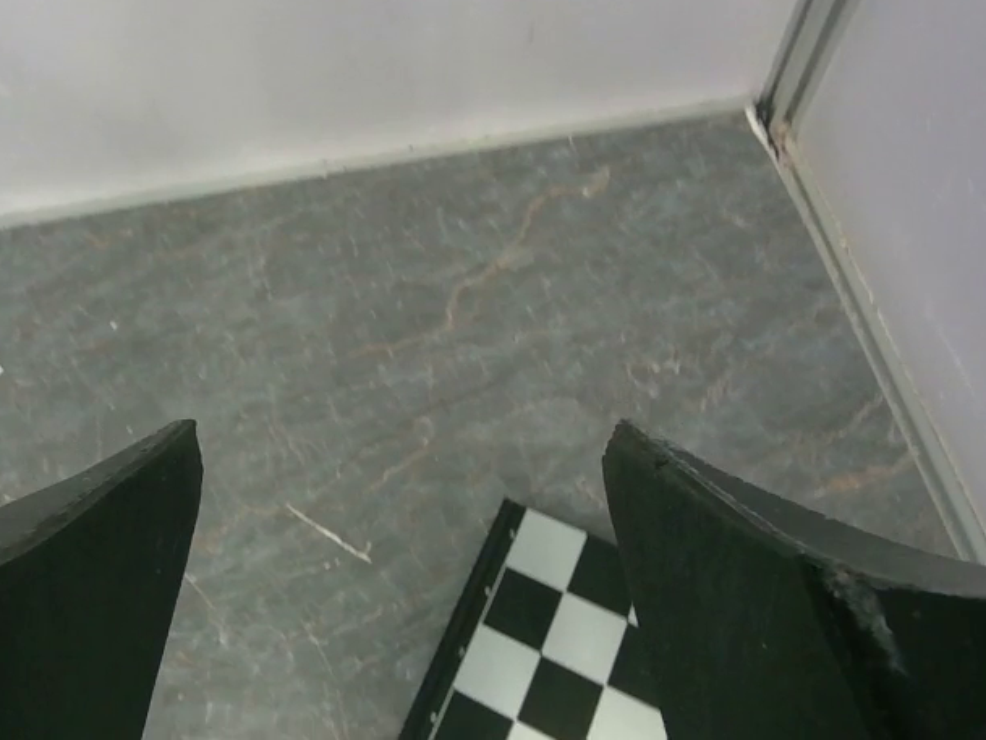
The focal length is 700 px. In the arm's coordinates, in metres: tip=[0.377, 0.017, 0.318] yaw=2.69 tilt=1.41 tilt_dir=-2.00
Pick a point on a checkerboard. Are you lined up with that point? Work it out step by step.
Checkerboard: at (539, 674)
Going straight down, the gripper lands at: (472, 627)
Offset right in the image ≈ 0.035 m
Offset up in the image ≈ -0.024 m
Image right, in the arm's axes = (cos(yaw), sin(yaw)) = (cos(2.69), sin(2.69)) = (-0.900, 0.436)
Image up, in the arm's axes = (-sin(yaw), cos(yaw)) = (-0.436, -0.900)
Move = offset right × image right + offset up × image up = 0.035 × (-0.900, 0.436) + (-0.024) × (-0.436, -0.900) = (-0.021, 0.037) m
Target = tip + move = (0.377, 0.017) + (-0.021, 0.037) = (0.356, 0.054) m
Distance to move = √((-0.021)² + 0.037²) = 0.043 m
Lined up (within 0.02 m)? 0.043 ≥ 0.02, so no
